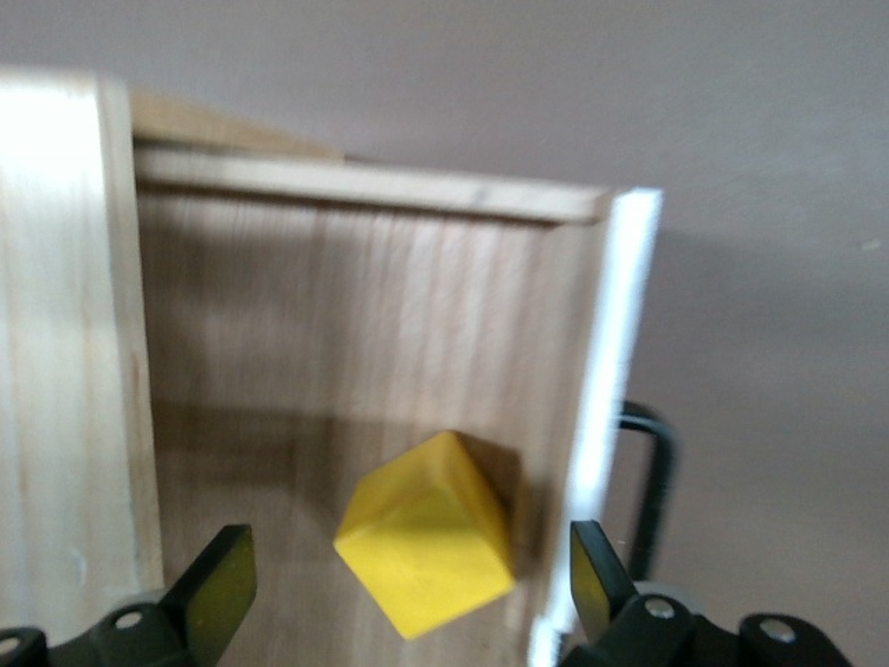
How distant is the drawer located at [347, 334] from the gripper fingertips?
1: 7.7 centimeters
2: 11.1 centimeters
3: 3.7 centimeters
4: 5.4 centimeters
1: 7.7 centimeters
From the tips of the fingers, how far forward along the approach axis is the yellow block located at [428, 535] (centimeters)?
0.6 centimeters
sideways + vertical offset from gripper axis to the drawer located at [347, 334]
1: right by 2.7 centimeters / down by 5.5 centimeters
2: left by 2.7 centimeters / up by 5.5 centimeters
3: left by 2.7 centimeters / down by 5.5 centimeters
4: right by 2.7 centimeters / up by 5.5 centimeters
2: left by 2.7 centimeters / up by 5.5 centimeters
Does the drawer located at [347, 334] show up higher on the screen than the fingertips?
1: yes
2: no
1: yes
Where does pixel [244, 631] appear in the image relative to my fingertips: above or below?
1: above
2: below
2: below
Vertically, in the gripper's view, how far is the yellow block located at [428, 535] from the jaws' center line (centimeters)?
down by 0.5 centimeters
